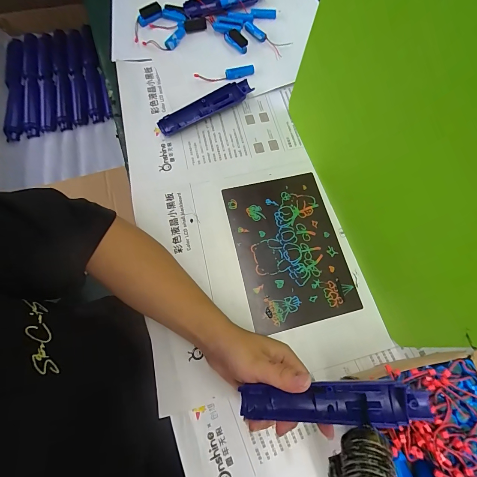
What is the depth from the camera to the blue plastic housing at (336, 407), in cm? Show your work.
Opposite edges: (241, 404), (429, 404)
True size across the line of sight ≈ 17.4 cm
Apparent size = 429 - 241 = 188 px
Focal length ≈ 280 px
Distance from the camera = focal length · true size / apparent size = 280 · 17.4 / 188 = 25.9 cm
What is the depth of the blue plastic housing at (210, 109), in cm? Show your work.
Opposite edges: (160, 130), (249, 85)
True size across the line of sight ≈ 16.6 cm
Apparent size = √((249 - 160)² + (130 - 85)²) = 100 px
Distance from the camera = focal length · true size / apparent size = 280 · 16.6 / 100 = 46.5 cm
